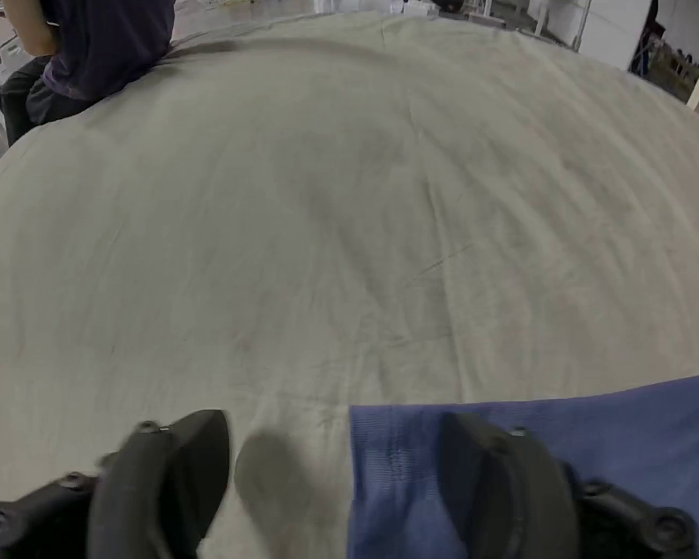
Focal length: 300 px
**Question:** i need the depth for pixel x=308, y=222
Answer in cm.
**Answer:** 18.4 cm

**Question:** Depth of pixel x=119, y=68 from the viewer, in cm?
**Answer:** 35.8 cm

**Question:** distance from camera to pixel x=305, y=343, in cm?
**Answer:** 14.5 cm

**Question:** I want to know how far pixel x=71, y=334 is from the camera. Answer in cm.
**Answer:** 14.6 cm

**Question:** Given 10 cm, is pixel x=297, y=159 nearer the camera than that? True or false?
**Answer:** false

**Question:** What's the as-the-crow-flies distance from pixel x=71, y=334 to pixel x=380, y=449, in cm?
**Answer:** 20.5 cm

